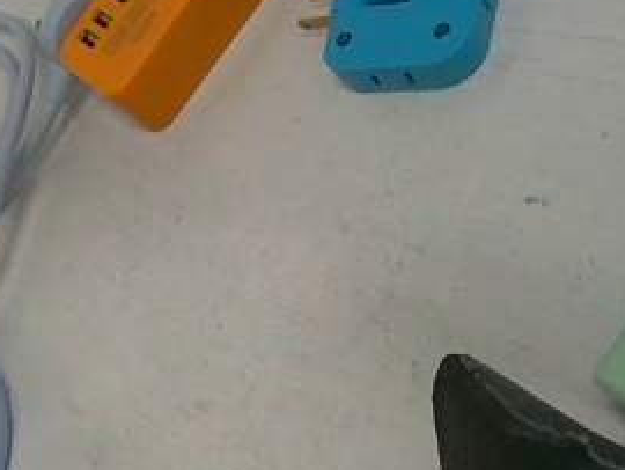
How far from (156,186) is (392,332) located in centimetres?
12.3

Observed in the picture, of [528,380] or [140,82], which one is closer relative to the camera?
[528,380]

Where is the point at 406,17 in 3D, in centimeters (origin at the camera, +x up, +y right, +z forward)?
(7.3, 3.1, 31.1)

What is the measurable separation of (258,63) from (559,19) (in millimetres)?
114

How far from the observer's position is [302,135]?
0.33 meters

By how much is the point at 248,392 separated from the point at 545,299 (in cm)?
10.1

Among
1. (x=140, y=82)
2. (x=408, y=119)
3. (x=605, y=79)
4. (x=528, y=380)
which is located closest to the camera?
(x=528, y=380)

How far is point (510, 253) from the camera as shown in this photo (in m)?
0.28

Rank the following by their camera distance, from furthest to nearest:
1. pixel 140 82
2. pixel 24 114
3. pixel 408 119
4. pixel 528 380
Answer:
1. pixel 24 114
2. pixel 140 82
3. pixel 408 119
4. pixel 528 380

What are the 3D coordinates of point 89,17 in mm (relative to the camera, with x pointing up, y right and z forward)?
(89, -91, 367)

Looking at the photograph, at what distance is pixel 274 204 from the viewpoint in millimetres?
328

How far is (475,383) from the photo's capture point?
0.428ft

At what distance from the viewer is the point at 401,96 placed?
320 millimetres

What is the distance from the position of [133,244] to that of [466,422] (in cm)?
24.1

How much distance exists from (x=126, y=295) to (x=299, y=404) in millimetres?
91

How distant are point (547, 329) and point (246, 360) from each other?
0.10m

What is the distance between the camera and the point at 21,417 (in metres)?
0.35

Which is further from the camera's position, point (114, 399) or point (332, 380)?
point (114, 399)

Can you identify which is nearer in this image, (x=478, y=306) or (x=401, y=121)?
(x=478, y=306)

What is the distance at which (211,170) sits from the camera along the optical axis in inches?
13.70

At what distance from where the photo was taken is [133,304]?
34.3cm

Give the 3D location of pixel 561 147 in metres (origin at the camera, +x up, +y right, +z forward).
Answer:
(0.027, 0.075, 0.285)

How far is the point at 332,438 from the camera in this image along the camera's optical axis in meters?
0.28
